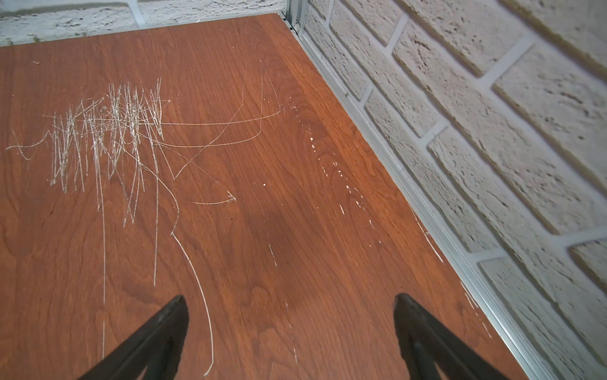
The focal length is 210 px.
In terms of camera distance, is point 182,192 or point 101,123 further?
point 101,123

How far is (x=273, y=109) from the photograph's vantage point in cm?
30.0

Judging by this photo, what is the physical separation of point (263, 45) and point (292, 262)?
33.4 centimetres

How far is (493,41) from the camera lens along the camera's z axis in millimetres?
185

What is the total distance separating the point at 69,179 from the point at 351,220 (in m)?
0.299

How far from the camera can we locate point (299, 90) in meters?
0.326

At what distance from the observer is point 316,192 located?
0.831 ft

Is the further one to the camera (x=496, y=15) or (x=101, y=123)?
(x=101, y=123)

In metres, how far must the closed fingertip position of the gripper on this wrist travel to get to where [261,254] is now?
0.123

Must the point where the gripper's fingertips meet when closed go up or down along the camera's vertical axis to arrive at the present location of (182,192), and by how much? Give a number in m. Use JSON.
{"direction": "up", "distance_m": 0.046}

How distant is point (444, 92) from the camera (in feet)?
0.760

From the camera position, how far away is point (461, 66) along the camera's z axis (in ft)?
0.693

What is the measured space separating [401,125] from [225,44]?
30.0cm

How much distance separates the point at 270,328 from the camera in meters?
0.186

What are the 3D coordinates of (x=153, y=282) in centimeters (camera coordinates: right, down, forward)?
(-12.6, 7.8, 18.9)

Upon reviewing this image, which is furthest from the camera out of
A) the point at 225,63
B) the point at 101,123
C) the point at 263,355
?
the point at 225,63

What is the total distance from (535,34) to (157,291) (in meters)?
0.363

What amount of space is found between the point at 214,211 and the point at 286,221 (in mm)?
77

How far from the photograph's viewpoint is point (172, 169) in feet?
0.779

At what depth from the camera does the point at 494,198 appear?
0.214 meters

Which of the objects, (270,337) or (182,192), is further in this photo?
(182,192)

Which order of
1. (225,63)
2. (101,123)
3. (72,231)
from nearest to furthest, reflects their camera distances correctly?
(72,231), (101,123), (225,63)

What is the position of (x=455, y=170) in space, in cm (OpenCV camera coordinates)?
(18.1, -1.9, 24.1)

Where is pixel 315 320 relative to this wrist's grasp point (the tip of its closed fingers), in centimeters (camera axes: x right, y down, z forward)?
(1.7, 6.2, 9.9)

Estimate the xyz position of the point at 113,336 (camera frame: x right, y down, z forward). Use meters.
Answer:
(-0.146, 0.110, 0.169)

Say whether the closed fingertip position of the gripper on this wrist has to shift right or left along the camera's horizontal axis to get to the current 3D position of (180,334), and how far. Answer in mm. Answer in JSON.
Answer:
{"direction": "left", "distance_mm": 49}

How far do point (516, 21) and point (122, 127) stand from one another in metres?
0.394
